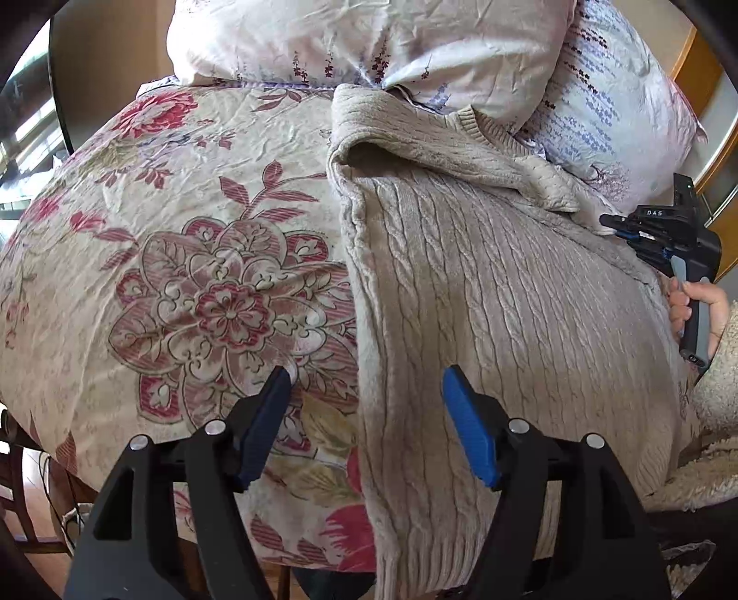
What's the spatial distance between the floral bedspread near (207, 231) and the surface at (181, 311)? 0.054 meters.
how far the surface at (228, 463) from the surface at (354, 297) 0.094 meters.
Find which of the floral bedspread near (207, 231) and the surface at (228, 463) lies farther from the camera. The floral bedspread near (207, 231).
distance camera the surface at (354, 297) 0.137 meters.
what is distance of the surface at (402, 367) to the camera 0.125 meters.
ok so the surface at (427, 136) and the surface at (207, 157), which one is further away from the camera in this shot The surface at (427, 136).
